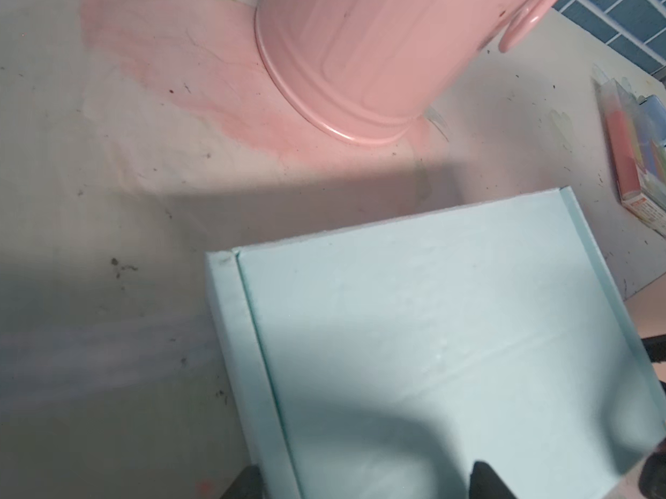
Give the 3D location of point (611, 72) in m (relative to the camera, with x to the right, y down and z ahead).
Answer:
(0.350, -0.206, 0.434)

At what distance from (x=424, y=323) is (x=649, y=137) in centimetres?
43.3

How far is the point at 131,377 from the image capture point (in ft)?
0.368

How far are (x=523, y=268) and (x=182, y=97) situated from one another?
0.148 meters

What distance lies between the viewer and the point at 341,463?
0.276 ft

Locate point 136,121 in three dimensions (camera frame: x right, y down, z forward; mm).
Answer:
(-70, -43, 139)

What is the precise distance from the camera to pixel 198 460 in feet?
0.367

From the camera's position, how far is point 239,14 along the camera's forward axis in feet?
0.584

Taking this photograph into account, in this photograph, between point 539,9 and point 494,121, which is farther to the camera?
point 494,121

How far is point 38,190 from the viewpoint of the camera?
119mm

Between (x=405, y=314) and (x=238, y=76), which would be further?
(x=238, y=76)

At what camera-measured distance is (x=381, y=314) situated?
104mm

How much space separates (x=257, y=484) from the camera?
8.5cm

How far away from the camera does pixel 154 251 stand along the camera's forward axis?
0.417 feet

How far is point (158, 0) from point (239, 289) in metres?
0.134

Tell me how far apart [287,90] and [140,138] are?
66 millimetres

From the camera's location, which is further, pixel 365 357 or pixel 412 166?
pixel 412 166

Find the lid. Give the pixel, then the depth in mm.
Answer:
(420,344), 105 mm
